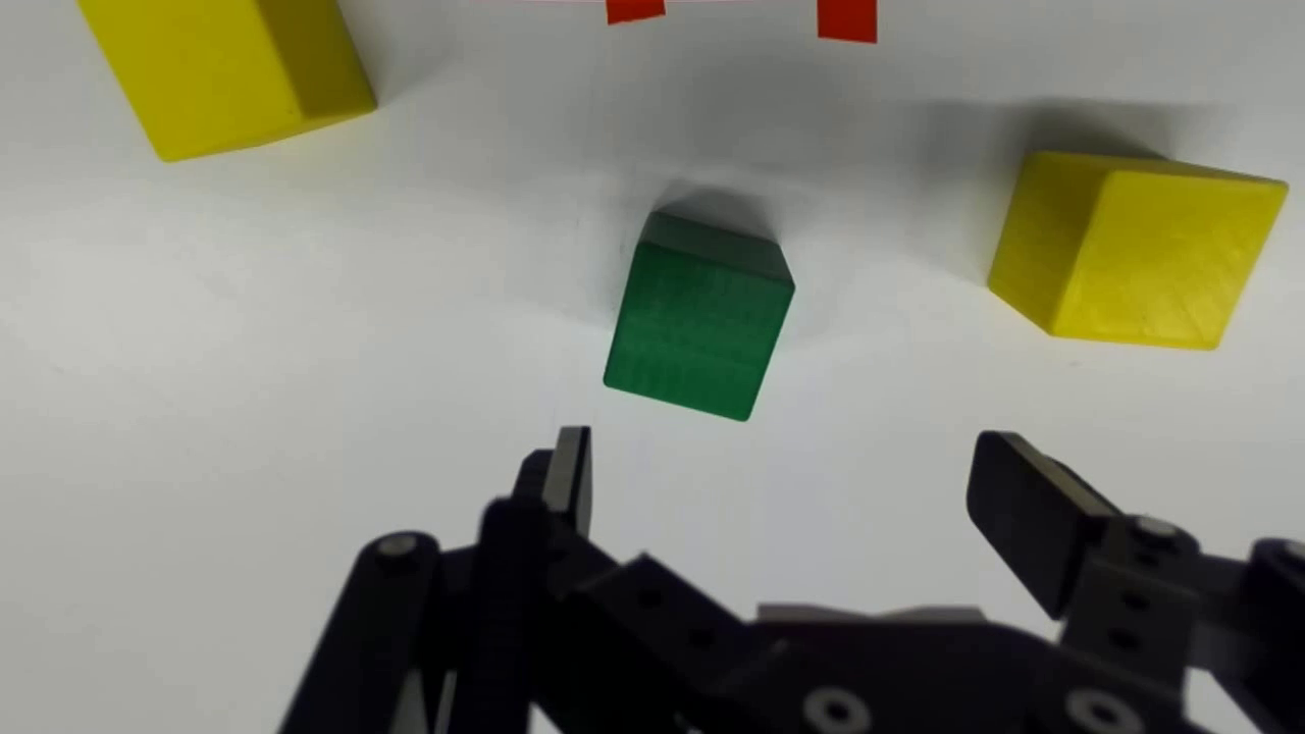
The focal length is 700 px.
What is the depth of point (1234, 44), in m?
0.218
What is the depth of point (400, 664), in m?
0.082
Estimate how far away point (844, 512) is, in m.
0.297
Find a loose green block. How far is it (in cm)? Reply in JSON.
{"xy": [697, 325], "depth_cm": 21.5}
